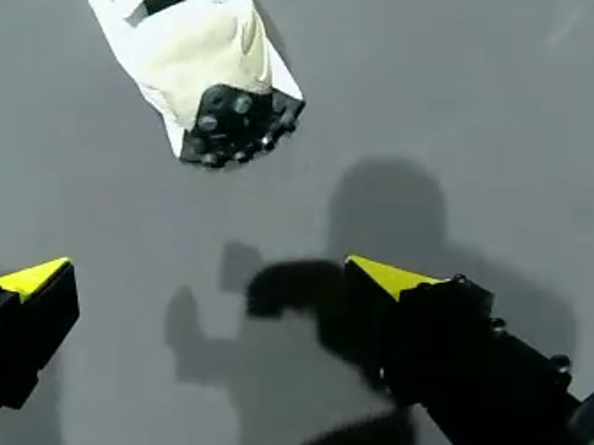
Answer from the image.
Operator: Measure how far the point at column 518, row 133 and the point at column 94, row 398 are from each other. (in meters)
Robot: Around 0.354 m.
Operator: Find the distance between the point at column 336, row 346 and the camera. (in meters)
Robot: Around 0.226 m.
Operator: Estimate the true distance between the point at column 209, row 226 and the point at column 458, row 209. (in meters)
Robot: Around 0.162 m.
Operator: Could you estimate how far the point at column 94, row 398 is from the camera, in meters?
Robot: Around 0.230 m.
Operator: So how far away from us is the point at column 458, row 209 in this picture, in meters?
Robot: Around 0.229 m.
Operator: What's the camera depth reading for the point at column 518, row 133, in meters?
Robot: Around 0.229 m.
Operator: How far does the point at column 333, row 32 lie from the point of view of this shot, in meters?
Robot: Around 0.247 m.
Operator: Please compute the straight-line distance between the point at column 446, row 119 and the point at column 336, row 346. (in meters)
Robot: Around 0.161 m.
